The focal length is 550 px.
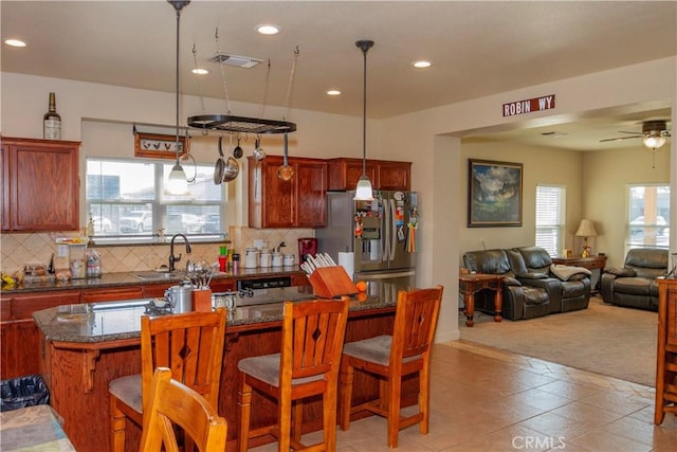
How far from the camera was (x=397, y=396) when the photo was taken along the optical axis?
132 inches

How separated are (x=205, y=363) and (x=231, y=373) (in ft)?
2.44

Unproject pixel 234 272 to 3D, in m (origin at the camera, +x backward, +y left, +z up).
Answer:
(-5.49, 1.04, -0.46)

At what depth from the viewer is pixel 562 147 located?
991 centimetres

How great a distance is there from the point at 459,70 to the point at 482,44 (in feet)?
2.22

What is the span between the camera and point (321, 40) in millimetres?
3758

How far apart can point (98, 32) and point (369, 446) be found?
3.20 meters

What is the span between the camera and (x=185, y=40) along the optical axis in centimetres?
375

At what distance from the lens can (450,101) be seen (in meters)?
5.73

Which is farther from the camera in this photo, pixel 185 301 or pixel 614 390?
pixel 614 390

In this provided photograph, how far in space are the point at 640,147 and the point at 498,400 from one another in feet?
23.2

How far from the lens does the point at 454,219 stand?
6438mm

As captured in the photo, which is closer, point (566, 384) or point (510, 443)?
point (510, 443)

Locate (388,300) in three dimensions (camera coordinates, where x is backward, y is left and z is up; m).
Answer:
(-3.78, -0.35, -0.51)

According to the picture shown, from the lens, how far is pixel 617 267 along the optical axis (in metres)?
9.97

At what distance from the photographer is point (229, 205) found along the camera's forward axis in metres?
6.13

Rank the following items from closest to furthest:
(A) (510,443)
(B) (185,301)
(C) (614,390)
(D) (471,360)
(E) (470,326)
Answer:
1. (B) (185,301)
2. (A) (510,443)
3. (C) (614,390)
4. (D) (471,360)
5. (E) (470,326)

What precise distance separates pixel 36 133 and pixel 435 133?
3947 millimetres

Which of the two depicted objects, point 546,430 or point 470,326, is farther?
point 470,326

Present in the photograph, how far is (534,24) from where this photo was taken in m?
3.42

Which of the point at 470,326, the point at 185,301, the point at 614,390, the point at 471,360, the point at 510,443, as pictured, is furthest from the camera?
the point at 470,326

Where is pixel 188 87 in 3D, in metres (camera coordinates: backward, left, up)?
(-5.19, 1.41, 1.31)

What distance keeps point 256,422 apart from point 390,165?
141 inches
